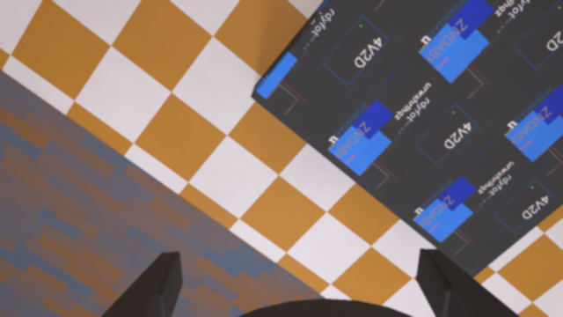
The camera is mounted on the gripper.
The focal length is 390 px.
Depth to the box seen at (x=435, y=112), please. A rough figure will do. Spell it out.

twenty-one centimetres

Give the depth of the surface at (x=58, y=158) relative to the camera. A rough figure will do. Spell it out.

one hundred fourteen centimetres

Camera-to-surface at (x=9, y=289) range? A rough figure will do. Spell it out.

one hundred thirty centimetres

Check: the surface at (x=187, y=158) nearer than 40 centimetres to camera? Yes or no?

yes

